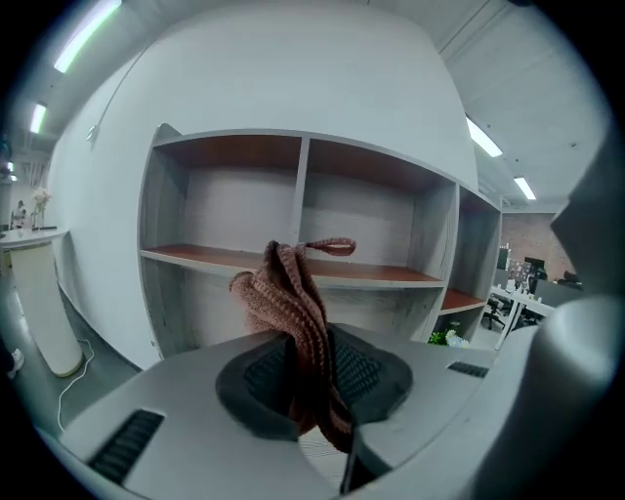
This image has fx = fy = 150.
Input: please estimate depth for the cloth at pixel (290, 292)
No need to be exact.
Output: approximately 0.09 m
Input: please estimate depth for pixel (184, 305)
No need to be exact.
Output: approximately 0.32 m
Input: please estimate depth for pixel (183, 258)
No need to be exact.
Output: approximately 0.20 m
